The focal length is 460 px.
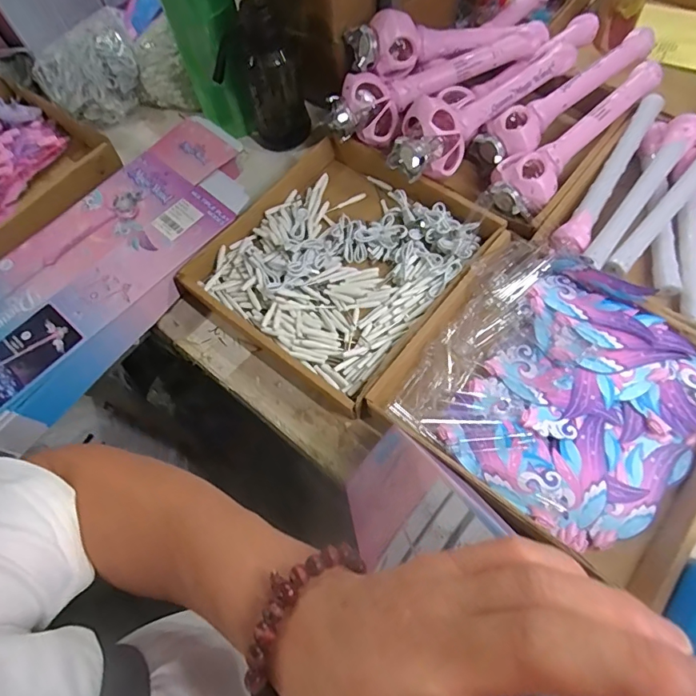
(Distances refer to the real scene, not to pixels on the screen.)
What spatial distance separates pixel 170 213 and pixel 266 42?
12.30 inches

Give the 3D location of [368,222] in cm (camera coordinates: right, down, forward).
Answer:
(3.3, -20.4, 74.9)

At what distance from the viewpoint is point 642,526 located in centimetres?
54.1

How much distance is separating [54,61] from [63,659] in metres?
1.122

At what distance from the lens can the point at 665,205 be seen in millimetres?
685

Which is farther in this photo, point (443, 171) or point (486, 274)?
point (443, 171)

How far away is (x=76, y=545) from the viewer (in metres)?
0.263

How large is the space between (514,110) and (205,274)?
1.865ft

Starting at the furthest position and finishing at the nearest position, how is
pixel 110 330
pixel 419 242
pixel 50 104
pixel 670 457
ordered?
pixel 50 104 → pixel 419 242 → pixel 110 330 → pixel 670 457

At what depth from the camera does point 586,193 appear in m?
0.717

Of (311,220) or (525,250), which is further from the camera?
(311,220)

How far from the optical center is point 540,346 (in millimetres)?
619

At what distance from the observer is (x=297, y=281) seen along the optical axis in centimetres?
69.7

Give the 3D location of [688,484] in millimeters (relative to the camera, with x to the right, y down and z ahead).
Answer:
(416, 167, 562)

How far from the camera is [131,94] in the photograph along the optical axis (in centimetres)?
91.6

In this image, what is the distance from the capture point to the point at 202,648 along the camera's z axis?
0.288 meters

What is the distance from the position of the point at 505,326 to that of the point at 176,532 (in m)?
0.518

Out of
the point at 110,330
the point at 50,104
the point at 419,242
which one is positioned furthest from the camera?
the point at 50,104

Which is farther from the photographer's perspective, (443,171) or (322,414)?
(443,171)

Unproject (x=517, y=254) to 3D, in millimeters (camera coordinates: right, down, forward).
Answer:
(246, -135, 668)

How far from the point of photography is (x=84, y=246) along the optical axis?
0.686 metres

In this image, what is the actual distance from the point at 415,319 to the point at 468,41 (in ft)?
1.678

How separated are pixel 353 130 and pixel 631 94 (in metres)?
0.462
